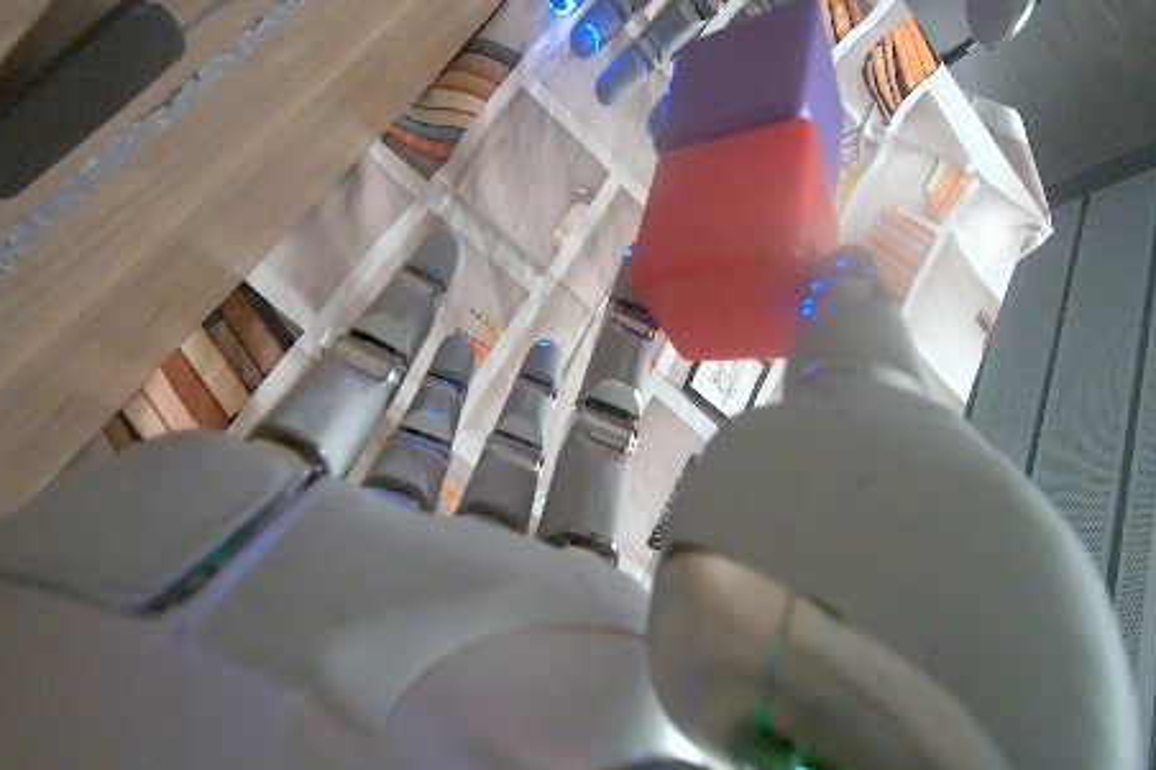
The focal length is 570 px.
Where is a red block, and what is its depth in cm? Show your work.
Location: (735, 254)
Opposite edges: (633, 268), (833, 228)
Apparent size = √((833 - 633)² + (268 - 228)²) = 204 px
Real size ≈ 4.4 cm
Distance from the camera = focal length × real size / apparent size = 570 × 4.4 / 204 = 12.3 cm
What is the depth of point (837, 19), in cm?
82.4
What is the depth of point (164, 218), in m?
0.33
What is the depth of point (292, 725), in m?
0.05
